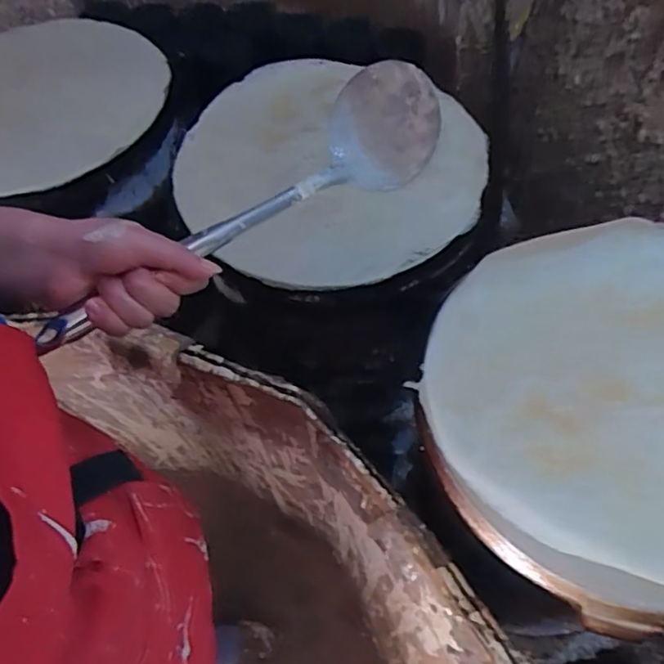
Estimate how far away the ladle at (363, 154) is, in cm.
44.1
